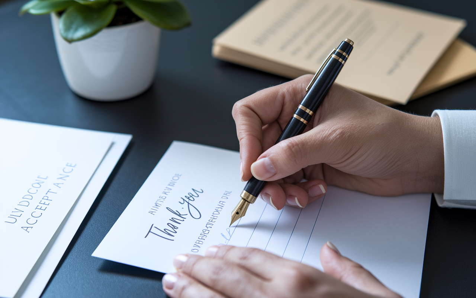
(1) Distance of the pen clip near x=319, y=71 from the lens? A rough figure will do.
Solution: 38 cm
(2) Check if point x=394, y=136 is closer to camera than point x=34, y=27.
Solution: yep
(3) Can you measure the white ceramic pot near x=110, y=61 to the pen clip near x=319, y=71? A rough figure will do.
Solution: 15 cm
